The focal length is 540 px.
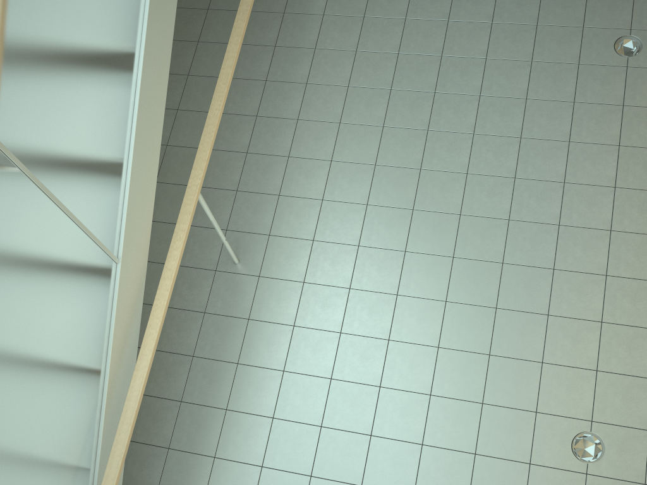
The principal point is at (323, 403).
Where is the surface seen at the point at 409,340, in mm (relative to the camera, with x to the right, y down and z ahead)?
(563, -411, 3501)

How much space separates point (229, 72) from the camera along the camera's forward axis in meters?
3.12

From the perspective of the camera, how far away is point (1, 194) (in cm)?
185

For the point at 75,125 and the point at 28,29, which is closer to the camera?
the point at 28,29

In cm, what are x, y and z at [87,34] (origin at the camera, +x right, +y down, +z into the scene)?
(-94, -146, 213)

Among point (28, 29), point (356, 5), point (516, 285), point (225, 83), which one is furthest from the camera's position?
point (356, 5)

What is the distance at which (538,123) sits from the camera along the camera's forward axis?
375 cm

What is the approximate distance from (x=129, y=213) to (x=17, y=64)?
2.63ft

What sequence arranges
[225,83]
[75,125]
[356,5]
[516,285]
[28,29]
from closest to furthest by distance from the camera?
[28,29] → [75,125] → [225,83] → [516,285] → [356,5]

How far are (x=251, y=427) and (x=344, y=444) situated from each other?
62cm

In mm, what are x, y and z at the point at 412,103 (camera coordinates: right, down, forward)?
(653, -2191, 3921)

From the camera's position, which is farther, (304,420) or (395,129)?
(395,129)

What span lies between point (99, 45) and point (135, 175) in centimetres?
53

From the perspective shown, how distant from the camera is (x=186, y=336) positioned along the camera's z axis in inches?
146

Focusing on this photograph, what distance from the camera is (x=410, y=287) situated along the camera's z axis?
359 centimetres

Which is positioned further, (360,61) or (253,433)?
(360,61)

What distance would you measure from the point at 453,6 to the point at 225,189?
2.24m

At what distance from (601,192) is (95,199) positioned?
315 centimetres

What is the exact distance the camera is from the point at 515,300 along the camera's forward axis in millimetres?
3474

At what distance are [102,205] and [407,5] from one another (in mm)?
3227

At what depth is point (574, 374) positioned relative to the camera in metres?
3.32

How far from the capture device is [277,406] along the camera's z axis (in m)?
3.51

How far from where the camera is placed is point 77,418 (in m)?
2.48
